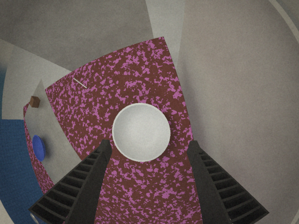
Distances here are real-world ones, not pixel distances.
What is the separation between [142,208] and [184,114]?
0.239m

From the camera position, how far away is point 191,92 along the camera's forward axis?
0.334 m

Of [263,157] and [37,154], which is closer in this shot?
[263,157]

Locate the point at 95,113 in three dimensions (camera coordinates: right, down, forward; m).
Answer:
(-0.119, 0.003, 0.240)

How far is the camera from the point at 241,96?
0.340 feet

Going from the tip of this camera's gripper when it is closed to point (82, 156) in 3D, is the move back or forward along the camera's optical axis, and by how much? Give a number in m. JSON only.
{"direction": "forward", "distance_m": 0.131}

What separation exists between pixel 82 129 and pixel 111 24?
513 millimetres

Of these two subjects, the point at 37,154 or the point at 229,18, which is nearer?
the point at 229,18

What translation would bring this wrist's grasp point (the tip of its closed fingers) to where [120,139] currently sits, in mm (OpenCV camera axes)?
(-54, 16, 100)

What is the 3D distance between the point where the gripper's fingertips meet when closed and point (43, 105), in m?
0.393

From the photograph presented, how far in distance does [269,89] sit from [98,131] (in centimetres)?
28.2

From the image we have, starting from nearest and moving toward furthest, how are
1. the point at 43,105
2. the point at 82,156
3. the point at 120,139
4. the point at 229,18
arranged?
1. the point at 229,18
2. the point at 120,139
3. the point at 82,156
4. the point at 43,105

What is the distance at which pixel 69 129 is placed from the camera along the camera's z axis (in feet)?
0.824

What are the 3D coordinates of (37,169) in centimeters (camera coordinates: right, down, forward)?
(-45.8, 23.6, 28.0)

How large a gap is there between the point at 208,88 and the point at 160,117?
106 mm

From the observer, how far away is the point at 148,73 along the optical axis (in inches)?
8.92

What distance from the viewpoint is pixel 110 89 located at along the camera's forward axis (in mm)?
237

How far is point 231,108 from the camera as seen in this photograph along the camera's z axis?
0.437ft

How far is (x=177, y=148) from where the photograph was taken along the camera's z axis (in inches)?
8.31

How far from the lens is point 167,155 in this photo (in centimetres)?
21.3

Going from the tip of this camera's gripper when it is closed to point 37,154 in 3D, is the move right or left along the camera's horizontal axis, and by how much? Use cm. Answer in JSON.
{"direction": "left", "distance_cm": 39.5}

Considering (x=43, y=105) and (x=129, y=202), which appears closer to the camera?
(x=129, y=202)

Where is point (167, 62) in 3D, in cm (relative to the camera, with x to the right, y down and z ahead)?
(3.7, -10.0, 22.2)

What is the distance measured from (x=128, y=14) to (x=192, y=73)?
43.6 centimetres

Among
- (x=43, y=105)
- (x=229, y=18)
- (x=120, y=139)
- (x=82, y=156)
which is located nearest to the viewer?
(x=229, y=18)

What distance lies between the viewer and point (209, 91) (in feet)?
0.646

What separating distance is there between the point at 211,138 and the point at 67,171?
1.295ft
